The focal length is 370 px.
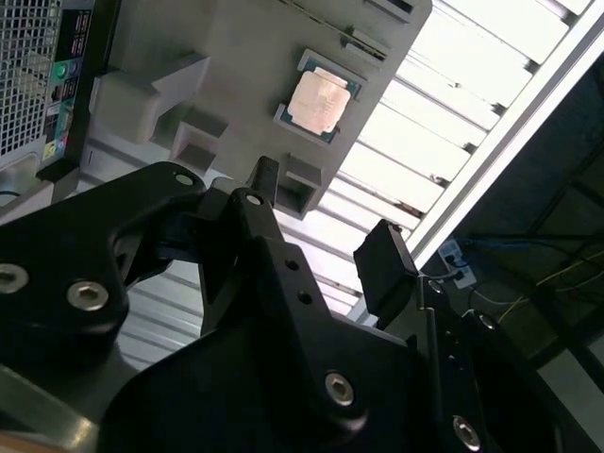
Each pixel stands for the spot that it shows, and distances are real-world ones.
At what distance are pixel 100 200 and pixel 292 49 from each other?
25.7 centimetres

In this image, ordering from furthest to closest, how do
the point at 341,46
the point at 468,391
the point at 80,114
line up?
the point at 80,114
the point at 341,46
the point at 468,391

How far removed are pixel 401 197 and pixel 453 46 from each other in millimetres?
139

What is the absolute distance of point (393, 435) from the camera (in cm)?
6.6

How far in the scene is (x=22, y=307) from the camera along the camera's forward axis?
0.180 ft

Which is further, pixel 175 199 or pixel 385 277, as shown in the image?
pixel 385 277

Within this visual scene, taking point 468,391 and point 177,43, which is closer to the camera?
point 468,391

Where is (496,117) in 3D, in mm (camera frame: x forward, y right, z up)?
(329, 175, 95)

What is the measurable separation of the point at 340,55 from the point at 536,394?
27.6 cm

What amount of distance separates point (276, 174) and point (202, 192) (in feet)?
0.123

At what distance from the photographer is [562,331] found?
1302 millimetres

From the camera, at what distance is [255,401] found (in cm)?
6.3

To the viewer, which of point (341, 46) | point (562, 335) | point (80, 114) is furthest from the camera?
point (562, 335)

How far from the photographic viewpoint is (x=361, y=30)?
290 mm

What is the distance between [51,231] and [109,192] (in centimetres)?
1.9

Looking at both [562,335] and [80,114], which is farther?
[562,335]

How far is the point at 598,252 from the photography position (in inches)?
52.41

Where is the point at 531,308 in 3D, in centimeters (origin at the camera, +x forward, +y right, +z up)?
(147.4, 92.1, -33.3)

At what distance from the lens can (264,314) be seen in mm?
78

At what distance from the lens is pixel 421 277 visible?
120mm

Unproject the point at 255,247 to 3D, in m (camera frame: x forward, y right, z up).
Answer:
(0.090, -0.011, -0.006)

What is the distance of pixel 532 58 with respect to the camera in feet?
1.000

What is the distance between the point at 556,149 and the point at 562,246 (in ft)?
1.247
